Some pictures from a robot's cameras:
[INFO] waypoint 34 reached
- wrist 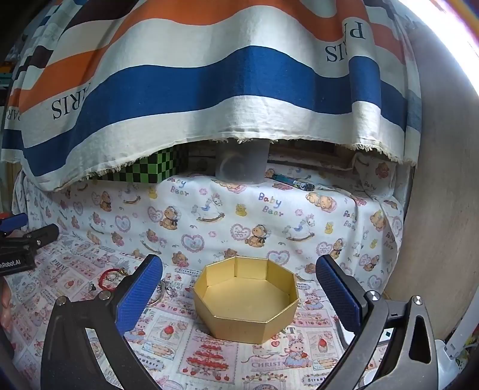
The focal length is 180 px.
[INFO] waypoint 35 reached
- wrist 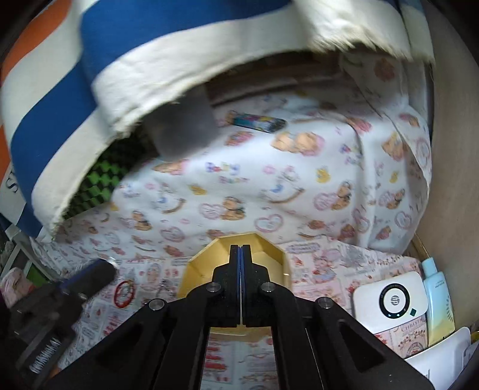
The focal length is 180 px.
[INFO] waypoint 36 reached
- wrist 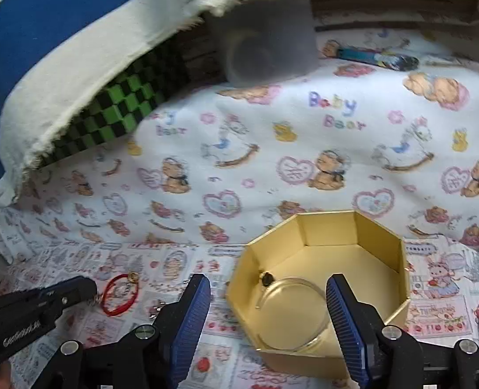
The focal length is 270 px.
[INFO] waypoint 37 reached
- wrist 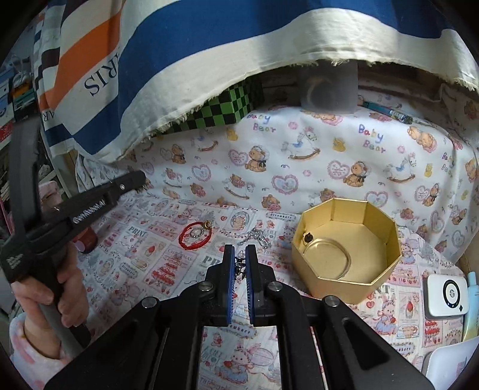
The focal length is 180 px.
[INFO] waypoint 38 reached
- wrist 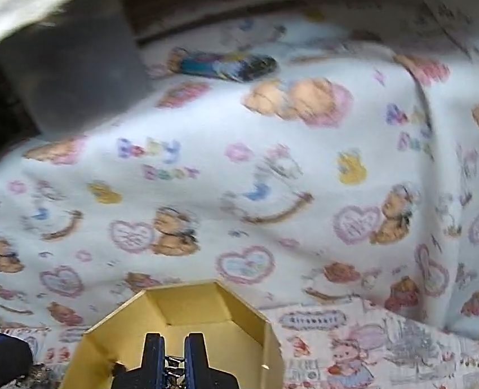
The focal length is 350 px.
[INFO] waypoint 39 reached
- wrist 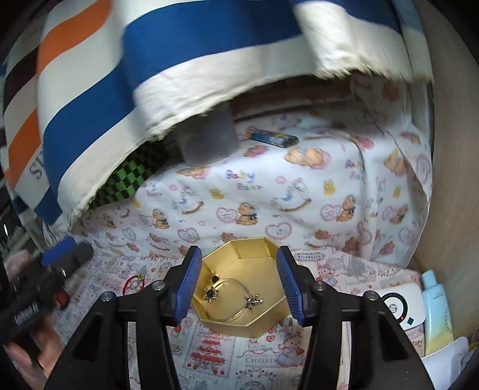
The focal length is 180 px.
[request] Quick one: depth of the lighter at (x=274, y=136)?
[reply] It's about 20.4 cm away.
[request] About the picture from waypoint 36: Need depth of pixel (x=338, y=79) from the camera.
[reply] Looks like 15.8 cm.
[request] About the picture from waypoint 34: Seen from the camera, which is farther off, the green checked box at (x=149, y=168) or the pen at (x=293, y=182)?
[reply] The pen is more distant.
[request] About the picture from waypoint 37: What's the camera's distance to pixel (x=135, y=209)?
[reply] It's 35.0 cm away.
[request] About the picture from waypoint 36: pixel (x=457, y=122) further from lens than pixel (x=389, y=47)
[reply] No
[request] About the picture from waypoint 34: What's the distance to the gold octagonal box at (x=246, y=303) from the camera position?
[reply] 21.1 cm.
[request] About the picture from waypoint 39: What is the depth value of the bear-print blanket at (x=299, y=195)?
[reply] About 19.4 cm.
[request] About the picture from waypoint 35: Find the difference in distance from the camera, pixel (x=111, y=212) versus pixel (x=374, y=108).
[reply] 5.9 cm behind.
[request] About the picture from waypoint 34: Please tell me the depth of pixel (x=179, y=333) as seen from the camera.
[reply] It's roughly 15.5 cm from the lens.
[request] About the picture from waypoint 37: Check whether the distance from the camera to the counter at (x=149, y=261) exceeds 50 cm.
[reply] No
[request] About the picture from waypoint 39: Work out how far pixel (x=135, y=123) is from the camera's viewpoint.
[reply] The depth is 17.5 cm.
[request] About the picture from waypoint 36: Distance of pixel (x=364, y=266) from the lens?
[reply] Depth: 19.2 cm.
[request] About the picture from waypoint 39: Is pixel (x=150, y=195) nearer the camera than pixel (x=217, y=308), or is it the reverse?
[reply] Looks like pixel (x=217, y=308).
